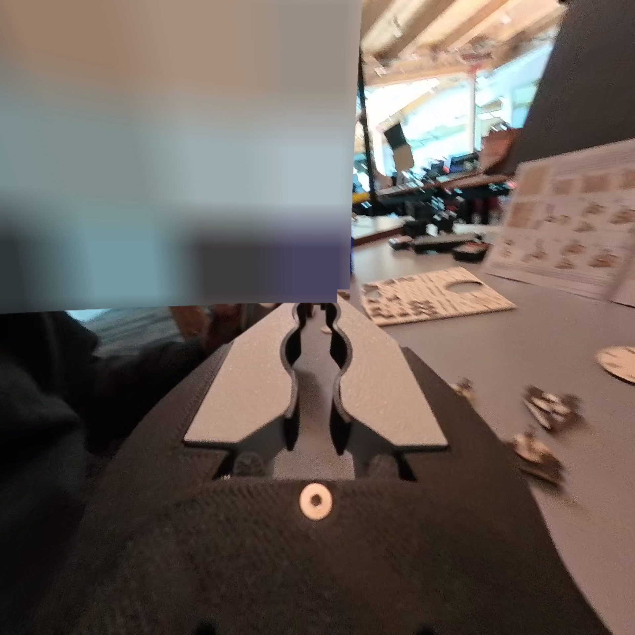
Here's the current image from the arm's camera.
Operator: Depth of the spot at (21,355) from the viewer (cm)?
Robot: 21.0 centimeters
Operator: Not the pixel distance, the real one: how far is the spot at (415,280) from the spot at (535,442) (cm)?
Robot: 35.6 centimeters
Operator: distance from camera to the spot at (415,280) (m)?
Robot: 0.484 meters
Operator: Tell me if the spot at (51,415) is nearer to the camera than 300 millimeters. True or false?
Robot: true
